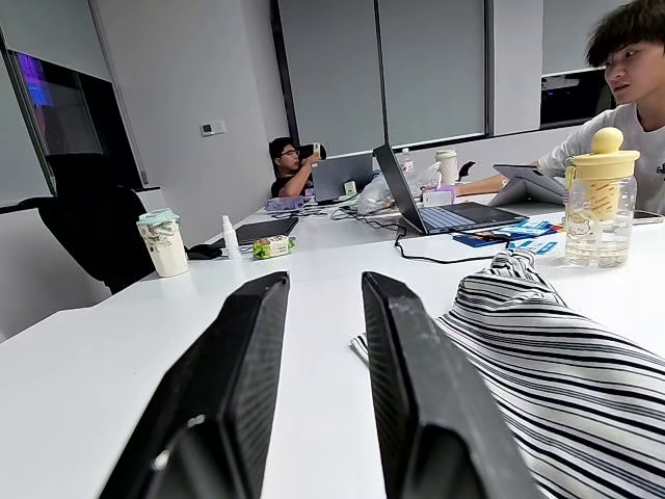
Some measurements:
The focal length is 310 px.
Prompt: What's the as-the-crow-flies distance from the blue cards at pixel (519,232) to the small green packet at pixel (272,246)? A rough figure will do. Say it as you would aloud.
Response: fifty-five centimetres

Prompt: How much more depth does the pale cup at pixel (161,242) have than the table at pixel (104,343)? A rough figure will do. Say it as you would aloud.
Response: twenty-one centimetres

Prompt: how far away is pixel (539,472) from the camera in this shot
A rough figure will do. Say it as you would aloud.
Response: nineteen centimetres

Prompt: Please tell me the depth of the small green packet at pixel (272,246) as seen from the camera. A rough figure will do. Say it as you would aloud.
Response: seventy-six centimetres

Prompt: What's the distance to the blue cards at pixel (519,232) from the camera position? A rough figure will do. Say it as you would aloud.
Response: sixty-seven centimetres

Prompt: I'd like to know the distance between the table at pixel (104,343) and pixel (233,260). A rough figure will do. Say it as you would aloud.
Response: thirty-six centimetres

